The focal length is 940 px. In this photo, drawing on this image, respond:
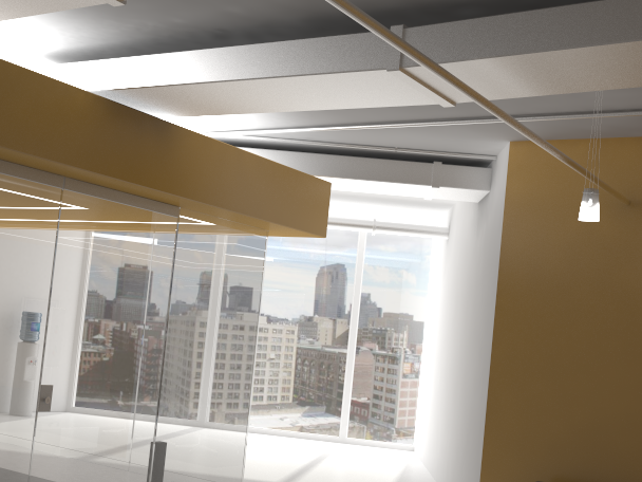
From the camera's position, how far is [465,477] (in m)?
11.8

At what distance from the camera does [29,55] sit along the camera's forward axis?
30.0ft

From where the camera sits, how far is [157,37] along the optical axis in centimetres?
824

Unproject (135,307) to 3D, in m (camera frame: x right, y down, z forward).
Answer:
(-1.92, 0.68, 9.57)

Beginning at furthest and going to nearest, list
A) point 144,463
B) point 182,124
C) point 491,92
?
point 182,124
point 144,463
point 491,92

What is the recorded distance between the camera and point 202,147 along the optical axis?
966cm

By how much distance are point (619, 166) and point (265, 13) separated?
480 cm

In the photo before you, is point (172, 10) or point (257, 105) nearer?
point (172, 10)

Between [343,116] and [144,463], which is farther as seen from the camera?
[343,116]

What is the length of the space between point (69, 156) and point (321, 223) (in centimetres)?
431

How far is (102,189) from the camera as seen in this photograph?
9.12m

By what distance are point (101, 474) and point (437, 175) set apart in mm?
5702

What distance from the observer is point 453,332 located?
14.4m

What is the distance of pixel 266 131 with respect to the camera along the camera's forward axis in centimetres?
1148

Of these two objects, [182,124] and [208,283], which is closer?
[208,283]

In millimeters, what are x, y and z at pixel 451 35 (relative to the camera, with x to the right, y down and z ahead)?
(904, -1433, 6716)

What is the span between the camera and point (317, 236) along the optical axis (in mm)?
11734

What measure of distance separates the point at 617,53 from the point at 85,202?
501 centimetres

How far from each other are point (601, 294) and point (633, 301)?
1.09 feet

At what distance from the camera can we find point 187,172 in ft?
31.0

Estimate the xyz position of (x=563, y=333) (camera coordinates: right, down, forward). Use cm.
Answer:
(263, 101, 1043)

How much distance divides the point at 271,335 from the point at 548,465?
9.29 metres

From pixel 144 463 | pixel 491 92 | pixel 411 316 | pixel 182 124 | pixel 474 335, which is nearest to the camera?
pixel 491 92
